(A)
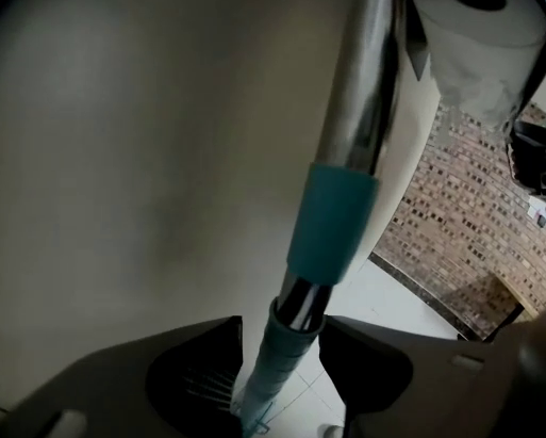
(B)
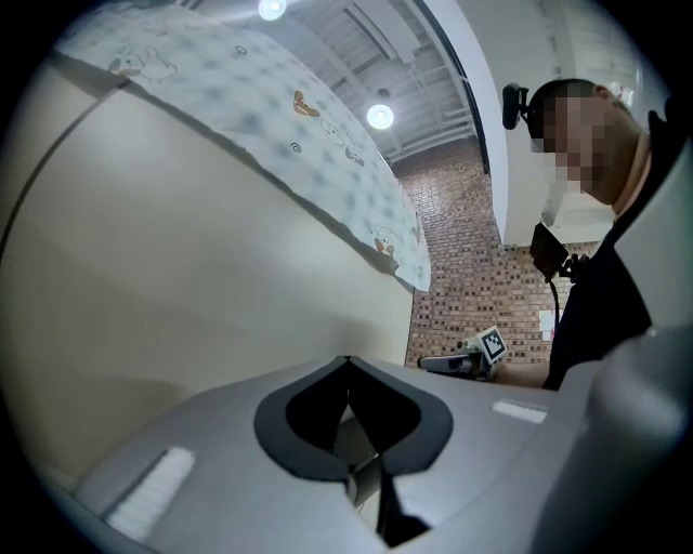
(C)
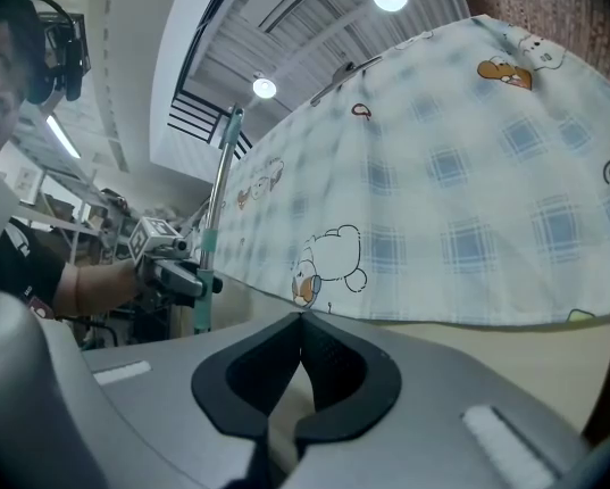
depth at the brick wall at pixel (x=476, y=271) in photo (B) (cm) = 180.3
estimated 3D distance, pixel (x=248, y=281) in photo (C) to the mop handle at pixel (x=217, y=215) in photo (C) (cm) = 15.7
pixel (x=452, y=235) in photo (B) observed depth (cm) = 219.0
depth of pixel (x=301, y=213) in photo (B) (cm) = 27.0
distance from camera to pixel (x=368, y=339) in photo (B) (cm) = 37.5
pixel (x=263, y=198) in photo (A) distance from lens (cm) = 14.5
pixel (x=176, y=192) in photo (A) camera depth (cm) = 10.4
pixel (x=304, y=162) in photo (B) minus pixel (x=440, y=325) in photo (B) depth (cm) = -159.9
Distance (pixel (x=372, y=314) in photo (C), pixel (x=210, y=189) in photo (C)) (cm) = 290.5
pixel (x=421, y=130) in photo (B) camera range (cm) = 296.5
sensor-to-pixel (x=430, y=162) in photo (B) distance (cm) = 297.5
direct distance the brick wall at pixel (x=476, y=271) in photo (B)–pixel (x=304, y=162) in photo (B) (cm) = 234.2
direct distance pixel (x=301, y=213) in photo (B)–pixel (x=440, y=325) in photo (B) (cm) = 215.9
